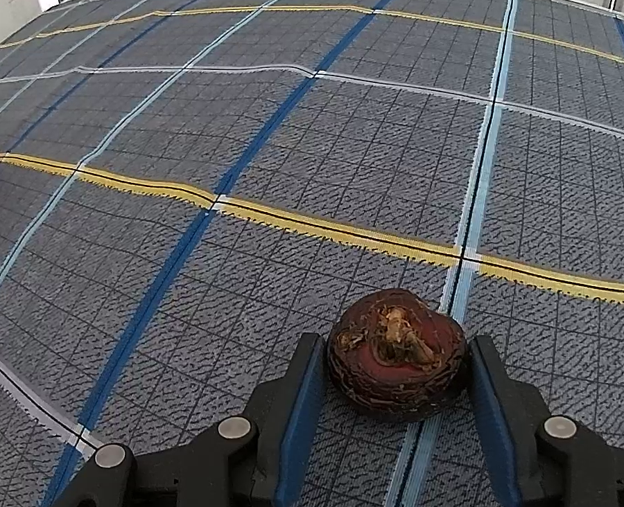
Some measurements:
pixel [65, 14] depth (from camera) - 48.8 centimetres.
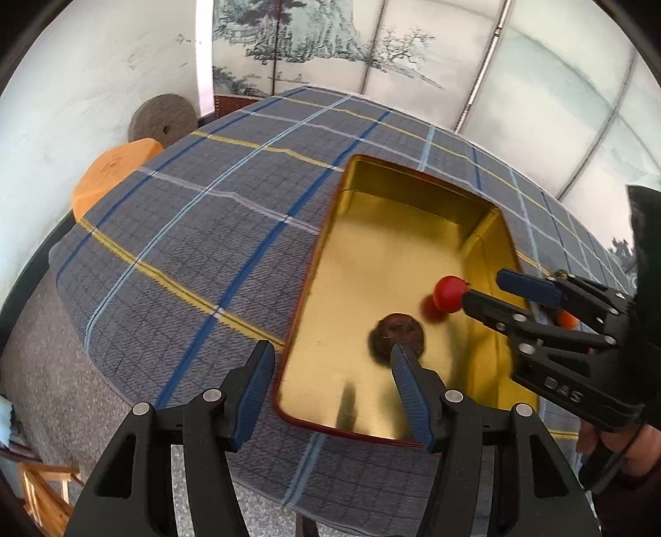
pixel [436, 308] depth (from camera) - 20.4 centimetres.
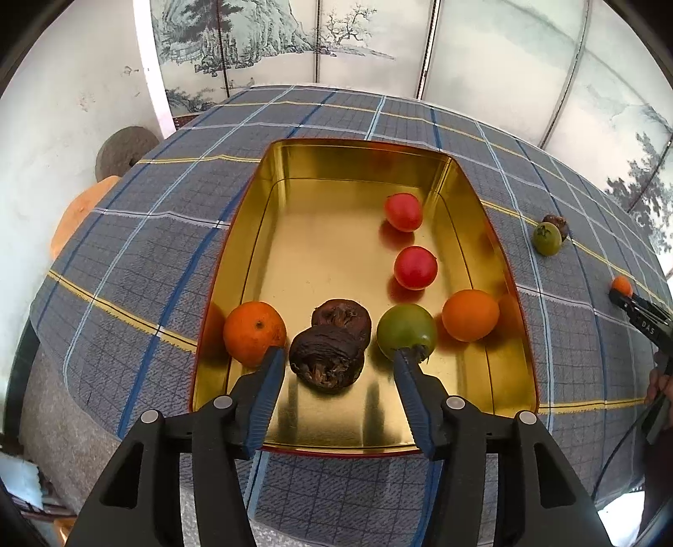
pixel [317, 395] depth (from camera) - 14.5 centimetres.
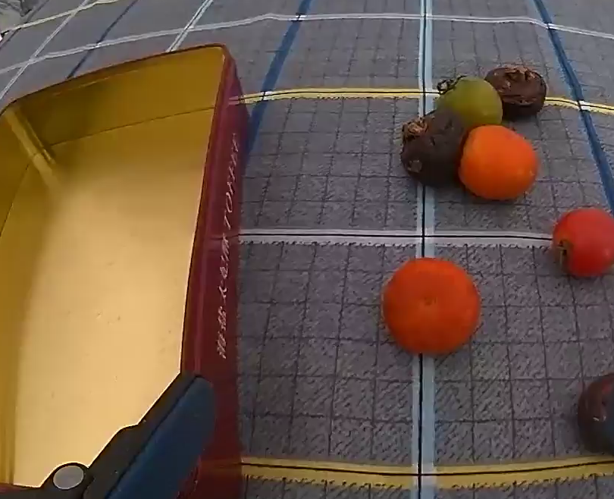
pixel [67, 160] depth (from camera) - 29.3 centimetres.
